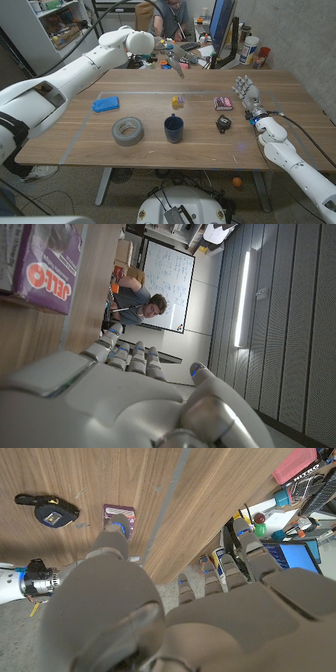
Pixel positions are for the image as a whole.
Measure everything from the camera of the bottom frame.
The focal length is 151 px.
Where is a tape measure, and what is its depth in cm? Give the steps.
Location: (54, 509)
Edges: (39, 521), (52, 495)
Size in the image = √((52 - 39)² + (521 - 495)²) = 29 px
Real size ≈ 5.9 cm
Depth = focal length × real size / size in the image = 151 × 5.9 / 29 = 30.7 cm
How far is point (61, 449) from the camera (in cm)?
25.6
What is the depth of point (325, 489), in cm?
73.2
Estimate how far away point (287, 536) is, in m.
1.124
